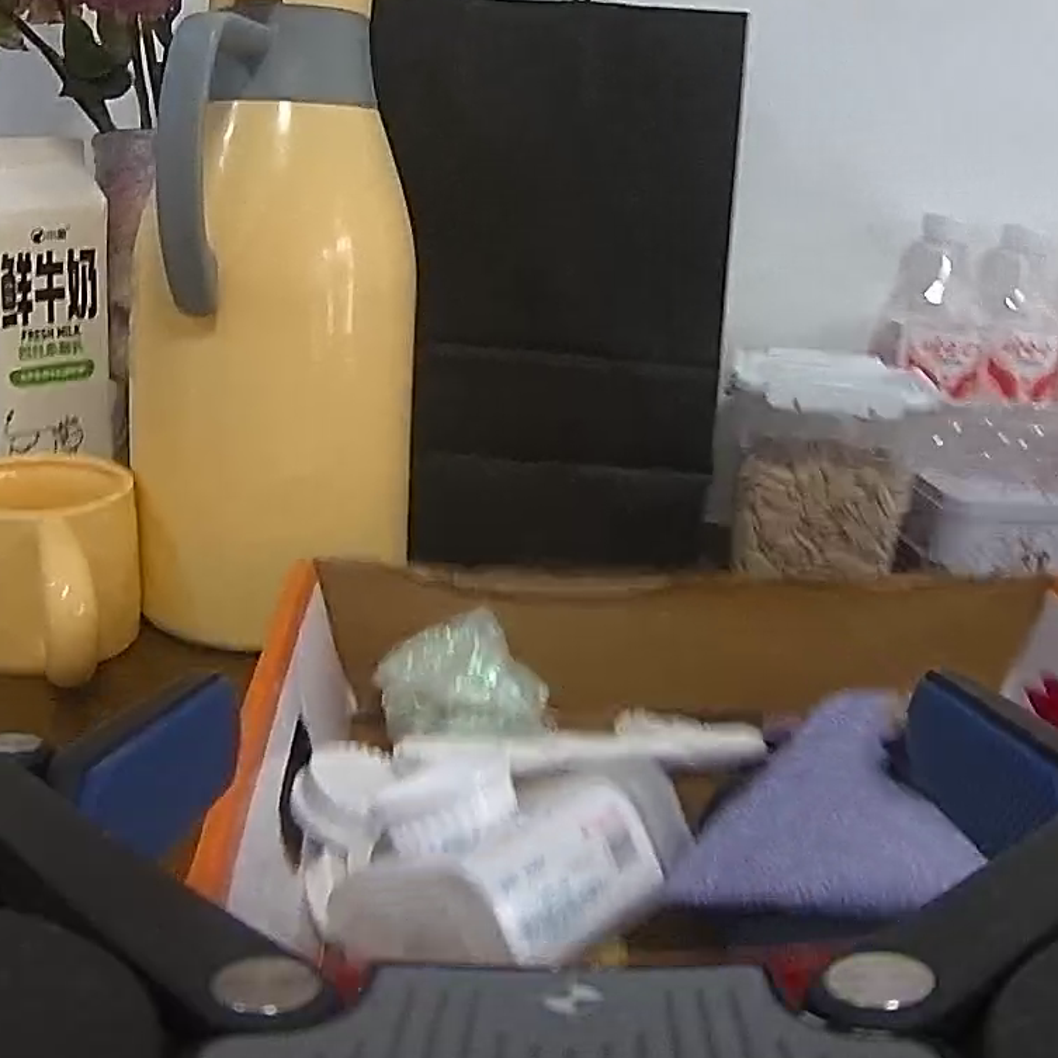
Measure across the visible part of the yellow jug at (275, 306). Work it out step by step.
Physical span ≈ 13.4 cm
Edges: (131, 301), (415, 311)
Apparent span = √((415 − 131)² + (311 − 301)²) = 284 px
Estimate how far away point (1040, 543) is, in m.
0.607
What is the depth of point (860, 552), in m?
0.598
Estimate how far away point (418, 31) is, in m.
0.565
